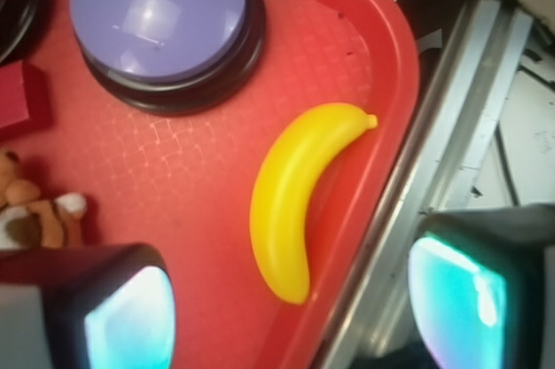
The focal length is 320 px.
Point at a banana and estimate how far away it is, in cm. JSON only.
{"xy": [294, 202], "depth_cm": 13.1}
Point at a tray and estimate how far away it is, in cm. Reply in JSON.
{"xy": [195, 173], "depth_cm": 14.9}
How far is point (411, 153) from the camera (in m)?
0.15
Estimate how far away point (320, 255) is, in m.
0.14
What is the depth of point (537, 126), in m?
0.17
